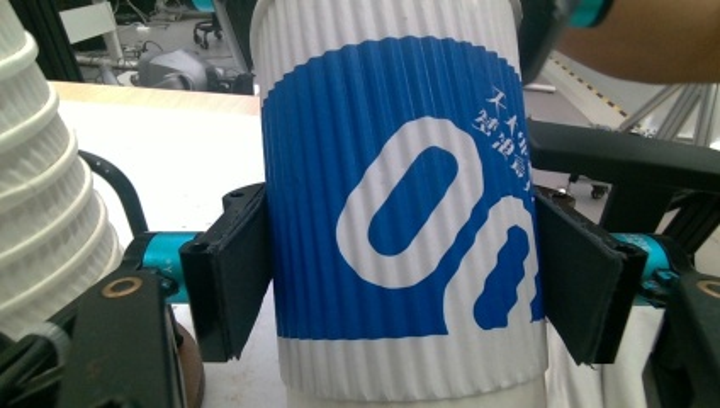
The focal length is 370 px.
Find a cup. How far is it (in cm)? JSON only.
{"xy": [408, 300], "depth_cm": 7.1}
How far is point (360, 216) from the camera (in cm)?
7.2
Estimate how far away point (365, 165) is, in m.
0.07
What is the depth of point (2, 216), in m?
0.09
